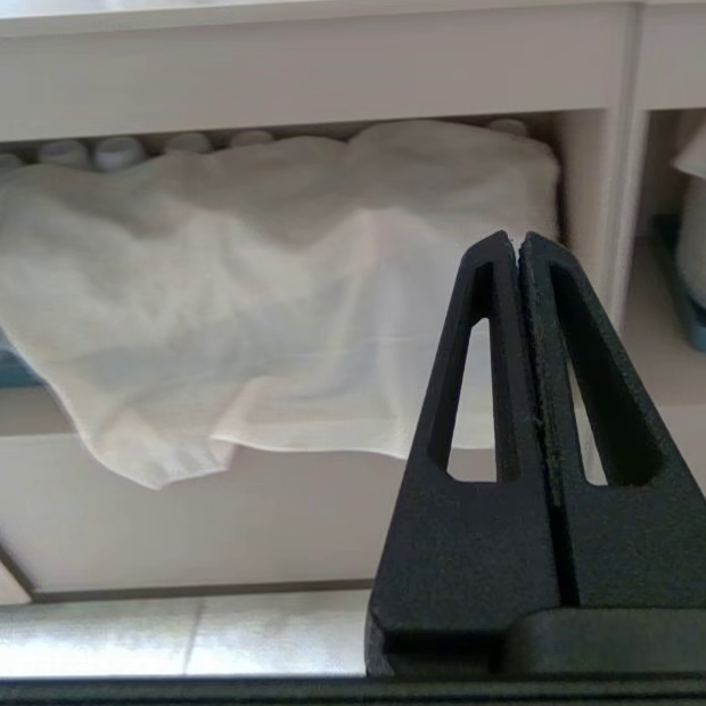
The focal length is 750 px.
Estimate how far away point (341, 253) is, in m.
0.84
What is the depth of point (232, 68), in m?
0.60
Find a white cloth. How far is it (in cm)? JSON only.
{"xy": [218, 286], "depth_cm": 85.7}
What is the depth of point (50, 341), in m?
0.88
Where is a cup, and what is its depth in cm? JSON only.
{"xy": [112, 155], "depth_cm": 96.8}
